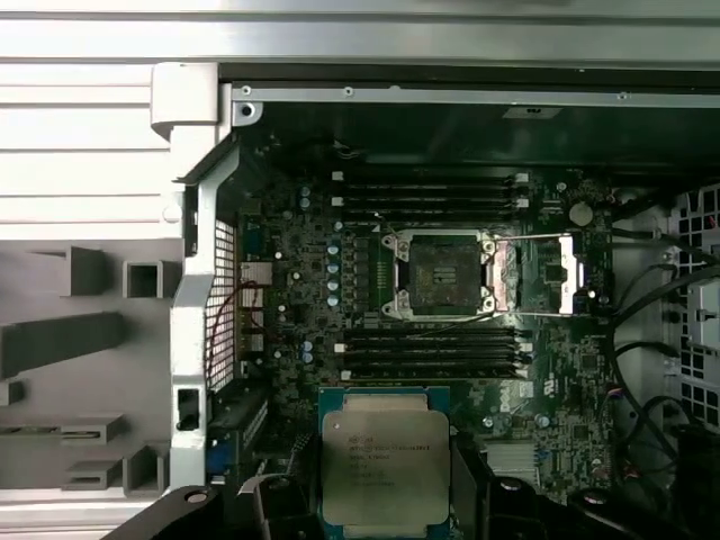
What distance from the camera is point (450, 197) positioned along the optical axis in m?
0.368

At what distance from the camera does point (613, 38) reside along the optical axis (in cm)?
38.9

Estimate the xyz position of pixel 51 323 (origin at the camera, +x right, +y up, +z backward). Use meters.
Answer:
(-0.200, -0.031, -0.287)

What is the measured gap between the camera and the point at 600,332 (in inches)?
14.66

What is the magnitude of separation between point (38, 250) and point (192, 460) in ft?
0.893

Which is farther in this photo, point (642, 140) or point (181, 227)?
point (642, 140)

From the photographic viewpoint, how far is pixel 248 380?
34.3cm

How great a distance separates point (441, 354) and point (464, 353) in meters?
0.019

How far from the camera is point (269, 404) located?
35.8 cm

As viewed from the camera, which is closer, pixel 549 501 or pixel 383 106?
pixel 549 501

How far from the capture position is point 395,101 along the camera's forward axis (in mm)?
219

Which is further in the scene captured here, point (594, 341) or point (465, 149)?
point (594, 341)

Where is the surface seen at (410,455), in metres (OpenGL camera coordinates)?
(0.017, -0.060, -0.148)

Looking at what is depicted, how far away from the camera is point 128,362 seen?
0.372 metres

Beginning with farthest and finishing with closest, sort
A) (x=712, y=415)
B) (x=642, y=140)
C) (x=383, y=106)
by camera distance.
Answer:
(x=712, y=415) → (x=642, y=140) → (x=383, y=106)

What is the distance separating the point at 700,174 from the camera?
0.365m

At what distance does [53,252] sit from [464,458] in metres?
0.342

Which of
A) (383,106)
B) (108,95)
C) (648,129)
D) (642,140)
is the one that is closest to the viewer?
(383,106)

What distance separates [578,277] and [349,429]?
0.237 m

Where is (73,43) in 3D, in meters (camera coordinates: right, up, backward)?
(-0.246, 0.201, -0.381)

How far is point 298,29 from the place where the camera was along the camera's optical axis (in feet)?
1.264

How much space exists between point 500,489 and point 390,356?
0.835 ft

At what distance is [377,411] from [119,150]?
349mm
